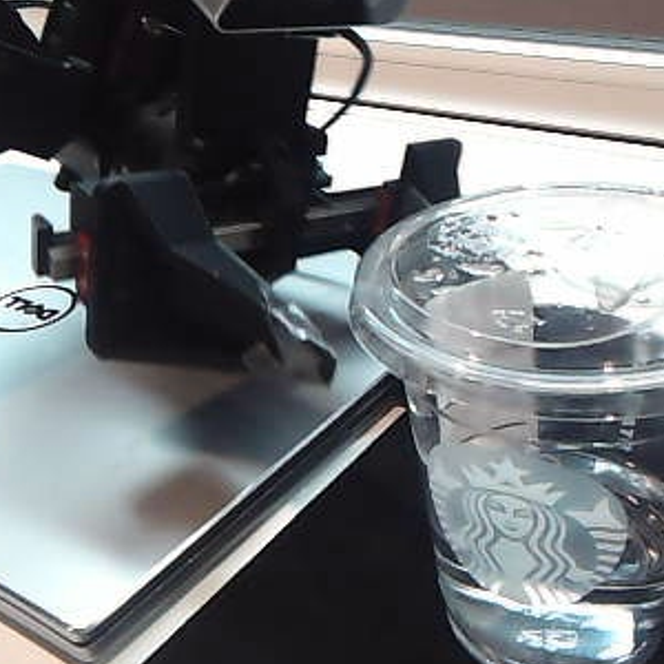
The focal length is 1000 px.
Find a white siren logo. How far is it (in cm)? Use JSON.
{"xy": [525, 525], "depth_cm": 22.3}
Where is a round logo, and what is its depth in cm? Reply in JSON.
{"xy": [29, 310], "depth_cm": 42.9}
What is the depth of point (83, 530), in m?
0.31
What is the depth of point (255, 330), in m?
0.29
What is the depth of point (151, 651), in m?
0.28
